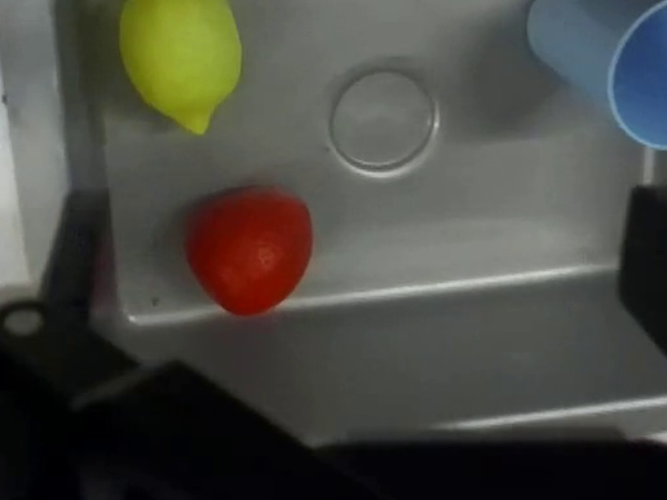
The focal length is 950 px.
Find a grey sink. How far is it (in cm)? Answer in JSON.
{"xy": [469, 193], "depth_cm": 35.3}
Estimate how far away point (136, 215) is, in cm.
33.7
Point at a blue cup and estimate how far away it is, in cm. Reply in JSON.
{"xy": [645, 58], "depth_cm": 29.5}
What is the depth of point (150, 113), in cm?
32.5
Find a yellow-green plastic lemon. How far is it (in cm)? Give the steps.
Location: (181, 44)
Edges: (120, 49), (241, 49)
Apparent size = 241 - 120 = 121 px
Actual size ≈ 3.7 cm
Depth = focal length * actual size / apparent size = 950 * 3.7 / 121 = 29.0 cm
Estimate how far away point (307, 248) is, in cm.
32.7
